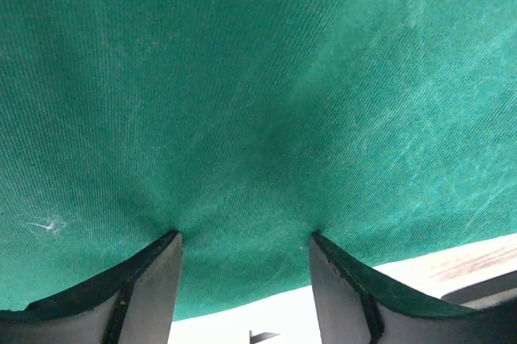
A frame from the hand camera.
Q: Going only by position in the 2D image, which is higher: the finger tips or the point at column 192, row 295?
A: The finger tips
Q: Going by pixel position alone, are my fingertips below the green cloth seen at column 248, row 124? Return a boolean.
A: True
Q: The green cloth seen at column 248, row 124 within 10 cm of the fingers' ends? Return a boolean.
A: True
